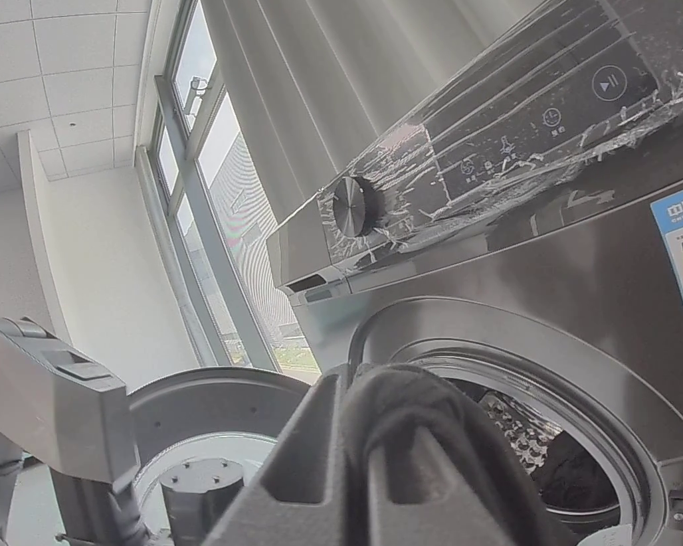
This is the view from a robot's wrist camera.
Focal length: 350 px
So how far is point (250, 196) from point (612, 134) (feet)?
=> around 7 feet
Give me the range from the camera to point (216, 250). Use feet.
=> around 9 feet
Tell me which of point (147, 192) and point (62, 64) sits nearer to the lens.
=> point (62, 64)
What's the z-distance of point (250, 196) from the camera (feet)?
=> around 7 feet
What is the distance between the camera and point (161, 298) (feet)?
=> around 12 feet
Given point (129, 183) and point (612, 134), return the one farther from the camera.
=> point (129, 183)
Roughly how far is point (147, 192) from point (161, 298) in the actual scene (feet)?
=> around 4 feet
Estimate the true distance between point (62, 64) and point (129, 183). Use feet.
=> around 6 feet
